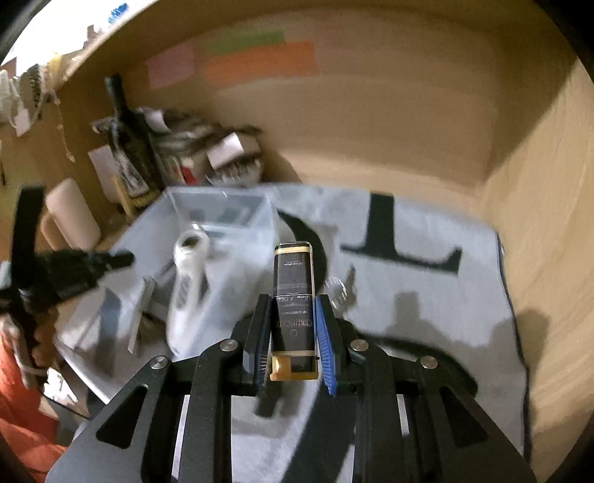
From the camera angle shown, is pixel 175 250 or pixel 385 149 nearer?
pixel 175 250

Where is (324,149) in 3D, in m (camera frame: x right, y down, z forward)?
(0.058, -0.173, 0.384)

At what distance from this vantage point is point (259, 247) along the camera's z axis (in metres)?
0.298

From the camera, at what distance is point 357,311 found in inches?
8.75

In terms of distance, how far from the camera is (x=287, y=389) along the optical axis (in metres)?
0.170

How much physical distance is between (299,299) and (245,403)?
0.124 metres

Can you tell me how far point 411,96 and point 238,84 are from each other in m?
0.302

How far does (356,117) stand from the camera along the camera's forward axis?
1.067 feet

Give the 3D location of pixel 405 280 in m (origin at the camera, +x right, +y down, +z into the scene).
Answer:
(0.134, 0.040, 0.244)

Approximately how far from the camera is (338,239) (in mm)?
301

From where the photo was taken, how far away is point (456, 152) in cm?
29.2

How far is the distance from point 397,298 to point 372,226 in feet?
0.395

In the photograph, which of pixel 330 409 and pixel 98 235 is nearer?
pixel 330 409

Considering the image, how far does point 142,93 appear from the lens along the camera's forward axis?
0.374 metres

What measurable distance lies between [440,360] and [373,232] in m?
0.191

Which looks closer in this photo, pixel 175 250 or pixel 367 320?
pixel 367 320

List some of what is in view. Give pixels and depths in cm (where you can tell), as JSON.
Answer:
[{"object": "clear box", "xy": [223, 207]}, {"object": "grey mat", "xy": [427, 304], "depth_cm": 21.6}]

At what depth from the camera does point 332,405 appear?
15.6 cm
